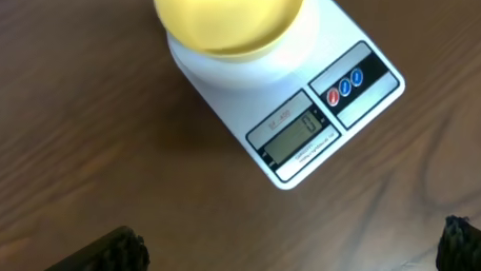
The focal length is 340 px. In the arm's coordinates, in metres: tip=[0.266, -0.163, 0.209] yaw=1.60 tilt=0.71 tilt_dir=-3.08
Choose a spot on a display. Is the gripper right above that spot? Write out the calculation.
Display: pixel (292, 134)
Going straight down, the gripper lands at: (297, 222)
Offset right in the picture ≈ -0.005 m
Offset up in the picture ≈ 0.075 m
Picture right, in the arm's axes = (cos(yaw), sin(yaw)) = (cos(1.60), sin(1.60)) = (-0.029, 1.000)
Picture up, in the arm's axes = (-sin(yaw), cos(yaw)) = (-1.000, -0.029)
Move = offset right × picture right + offset up × picture up = -0.005 × (-0.029, 1.000) + 0.075 × (-1.000, -0.029) = (-0.075, -0.007) m
Goal = tip + move = (0.266, -0.163) + (-0.075, -0.007) = (0.191, -0.170) m
Distance to move = √((-0.075)² + (-0.007)²) = 0.075 m
Lined up (within 0.02 m)? 0.075 ≥ 0.02, so no
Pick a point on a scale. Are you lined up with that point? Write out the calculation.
Scale: pixel (311, 113)
Going straight down, the gripper lands at: (297, 222)
Offset right in the picture ≈ 0.013 m
Offset up in the picture ≈ 0.094 m
Picture right, in the arm's axes = (cos(yaw), sin(yaw)) = (cos(1.60), sin(1.60)) = (-0.029, 1.000)
Picture up, in the arm's axes = (-sin(yaw), cos(yaw)) = (-1.000, -0.029)
Move = offset right × picture right + offset up × picture up = 0.013 × (-0.029, 1.000) + 0.094 × (-1.000, -0.029) = (-0.094, 0.010) m
Goal = tip + move = (0.266, -0.163) + (-0.094, 0.010) = (0.172, -0.153) m
Distance to move = √((-0.094)² + 0.010²) = 0.095 m
Lined up (within 0.02 m)? 0.095 ≥ 0.02, so no
